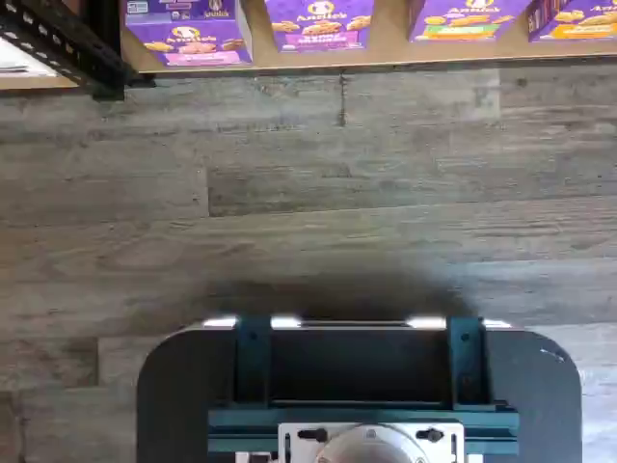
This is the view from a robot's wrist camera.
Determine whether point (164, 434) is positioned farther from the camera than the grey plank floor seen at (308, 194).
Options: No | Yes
No
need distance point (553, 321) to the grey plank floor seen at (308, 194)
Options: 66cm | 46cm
46cm
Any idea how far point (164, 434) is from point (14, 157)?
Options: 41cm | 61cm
61cm
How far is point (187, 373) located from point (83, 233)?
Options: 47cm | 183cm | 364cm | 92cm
47cm
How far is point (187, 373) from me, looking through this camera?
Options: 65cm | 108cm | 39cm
65cm
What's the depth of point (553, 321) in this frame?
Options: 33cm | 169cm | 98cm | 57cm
98cm
